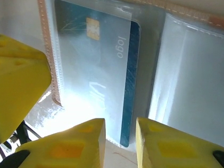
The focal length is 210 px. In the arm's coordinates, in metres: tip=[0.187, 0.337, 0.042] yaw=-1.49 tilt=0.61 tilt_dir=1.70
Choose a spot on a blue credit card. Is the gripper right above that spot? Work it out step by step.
Blue credit card: at (98, 64)
Where the gripper would land: (143, 103)
Error right in the image: about -0.029 m
Error up in the image: about 0.013 m
Image right, in the arm's axes = (cos(yaw), sin(yaw)) = (cos(-1.49), sin(-1.49)) = (0.081, -0.997)
Image up, in the arm's axes = (-sin(yaw), cos(yaw)) = (0.997, 0.081)
Move = error right * image right + error up * image up = -0.029 * (0.081, -0.997) + 0.013 * (0.997, 0.081) = (0.011, 0.030) m
Goal = tip + move = (0.187, 0.337) + (0.011, 0.030) = (0.198, 0.367) m
Distance to move = sqrt(0.011^2 + 0.030^2) = 0.032 m
Lined up (within 0.02 m)? 0.032 >= 0.02, so no
